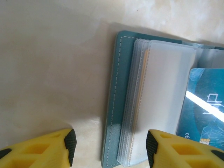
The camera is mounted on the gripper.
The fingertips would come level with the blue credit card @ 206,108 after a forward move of 3 cm.
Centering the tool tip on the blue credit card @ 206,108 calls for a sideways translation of 8 cm to the right.
